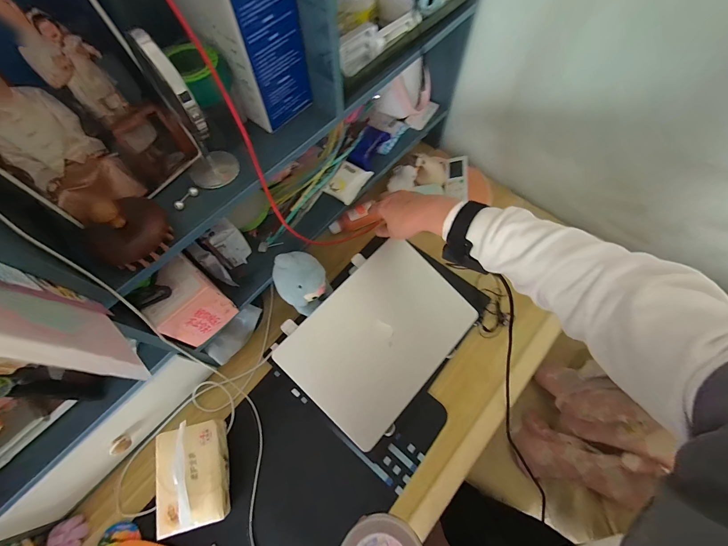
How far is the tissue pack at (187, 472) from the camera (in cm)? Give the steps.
Opposite edges: (184, 421), (187, 532)
Real span: about 16.6 cm
Span in the image = sqrt((187 - 184)^2 + (532 - 421)^2) = 111 px
Focal length: about 310 px
Distance = focal length * real span / span in the image = 310 * 16.6 / 111 = 46.4 cm
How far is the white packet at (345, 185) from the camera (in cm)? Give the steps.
Opposite edges: (358, 167), (335, 198)
Real span: about 7.4 cm
Span in the image = sqrt((358 - 335)^2 + (198 - 167)^2) = 39 px
Distance = focal length * real span / span in the image = 310 * 7.4 / 39 = 58.8 cm
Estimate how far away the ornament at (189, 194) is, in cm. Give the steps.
Opposite edges: (175, 208), (197, 188)
Real span: about 3.4 cm
Span in the image = sqrt((197 - 175)^2 + (208 - 188)^2) = 30 px
Distance = focal length * real span / span in the image = 310 * 3.4 / 30 = 35.1 cm
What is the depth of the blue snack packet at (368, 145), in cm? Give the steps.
Opposite edges: (379, 129), (357, 166)
Real span: about 8.5 cm
Span in the image = sqrt((379 - 357)^2 + (166 - 129)^2) = 43 px
Distance = focal length * real span / span in the image = 310 * 8.5 / 43 = 61.3 cm
